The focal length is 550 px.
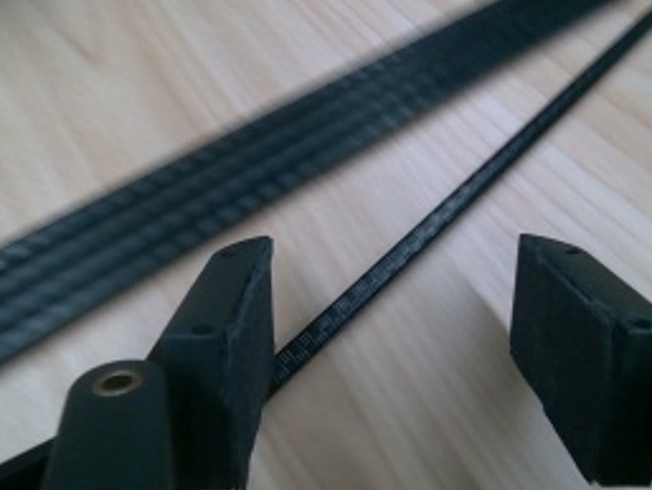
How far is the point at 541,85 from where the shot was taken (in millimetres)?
133

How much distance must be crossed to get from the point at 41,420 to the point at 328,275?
0.060 metres

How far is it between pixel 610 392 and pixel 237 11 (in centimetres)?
12.6

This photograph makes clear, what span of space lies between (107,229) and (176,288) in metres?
0.020

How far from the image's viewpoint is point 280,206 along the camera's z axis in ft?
0.398

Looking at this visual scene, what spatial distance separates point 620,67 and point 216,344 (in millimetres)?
125

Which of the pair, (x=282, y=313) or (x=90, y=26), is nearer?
(x=282, y=313)

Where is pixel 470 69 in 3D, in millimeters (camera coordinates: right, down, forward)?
(36, -43, 134)

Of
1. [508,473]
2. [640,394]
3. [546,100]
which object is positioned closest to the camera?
[640,394]

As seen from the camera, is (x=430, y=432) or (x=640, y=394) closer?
(x=640, y=394)

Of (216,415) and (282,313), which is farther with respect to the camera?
(282,313)

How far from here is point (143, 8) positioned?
0.481 feet

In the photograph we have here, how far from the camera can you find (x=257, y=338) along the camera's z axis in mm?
81

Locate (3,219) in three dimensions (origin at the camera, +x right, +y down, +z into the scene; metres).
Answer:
(-0.070, -0.006, 0.121)

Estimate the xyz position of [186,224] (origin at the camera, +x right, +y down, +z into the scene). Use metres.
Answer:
(-0.029, -0.004, 0.118)

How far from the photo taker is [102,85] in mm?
136

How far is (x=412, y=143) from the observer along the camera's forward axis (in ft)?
0.418

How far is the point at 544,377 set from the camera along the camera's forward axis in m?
0.085

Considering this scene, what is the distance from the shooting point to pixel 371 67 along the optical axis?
13.4 cm

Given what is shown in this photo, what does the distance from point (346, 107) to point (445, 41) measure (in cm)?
3.3

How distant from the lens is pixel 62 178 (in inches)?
4.93

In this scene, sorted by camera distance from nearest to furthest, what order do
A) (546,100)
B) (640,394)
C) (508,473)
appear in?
(640,394)
(508,473)
(546,100)

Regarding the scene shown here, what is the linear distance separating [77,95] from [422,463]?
0.114 metres
